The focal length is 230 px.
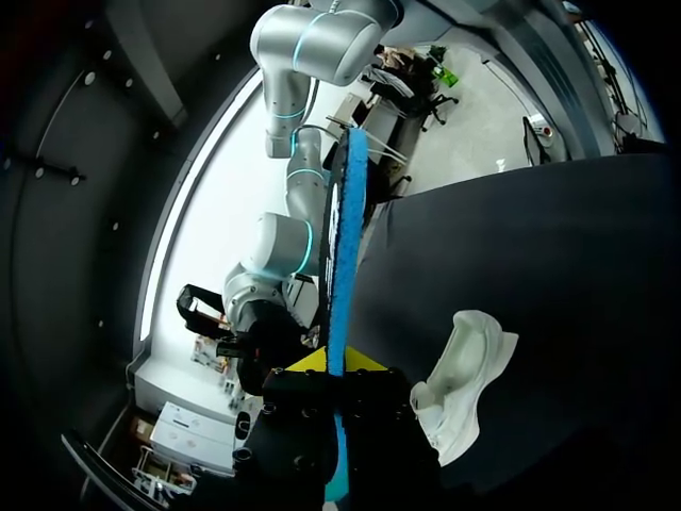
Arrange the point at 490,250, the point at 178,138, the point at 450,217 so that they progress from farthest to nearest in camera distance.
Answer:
1. the point at 178,138
2. the point at 450,217
3. the point at 490,250

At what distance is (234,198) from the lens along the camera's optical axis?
2778mm

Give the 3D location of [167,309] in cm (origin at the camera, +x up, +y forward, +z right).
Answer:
(-72.5, 261.1, -257.1)

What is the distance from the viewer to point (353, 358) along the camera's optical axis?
0.329 ft

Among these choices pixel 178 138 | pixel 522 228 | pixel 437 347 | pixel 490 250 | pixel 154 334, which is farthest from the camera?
pixel 154 334

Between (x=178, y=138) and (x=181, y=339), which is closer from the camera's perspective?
(x=178, y=138)

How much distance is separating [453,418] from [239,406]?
3.41 m

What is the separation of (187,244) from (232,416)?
256.4cm

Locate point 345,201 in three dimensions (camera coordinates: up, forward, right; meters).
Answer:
(0.017, 0.062, 0.002)

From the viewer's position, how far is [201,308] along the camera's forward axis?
2.42 meters

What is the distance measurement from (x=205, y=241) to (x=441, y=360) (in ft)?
10.38

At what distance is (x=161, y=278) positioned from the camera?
2.55 metres

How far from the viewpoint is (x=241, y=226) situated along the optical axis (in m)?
2.84

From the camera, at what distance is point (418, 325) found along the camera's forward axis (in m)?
0.49

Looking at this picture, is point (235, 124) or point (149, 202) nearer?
point (149, 202)

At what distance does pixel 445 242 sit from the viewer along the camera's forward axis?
1.683 feet

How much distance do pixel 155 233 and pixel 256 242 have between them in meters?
2.83

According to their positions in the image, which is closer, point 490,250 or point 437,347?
point 490,250

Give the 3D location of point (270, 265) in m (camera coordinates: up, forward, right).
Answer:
(-0.007, 0.354, -0.110)

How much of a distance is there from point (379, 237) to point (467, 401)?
702mm

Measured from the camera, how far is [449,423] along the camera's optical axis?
8.80 inches

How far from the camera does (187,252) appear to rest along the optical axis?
2.65m

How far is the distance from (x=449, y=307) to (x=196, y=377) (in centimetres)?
392.8
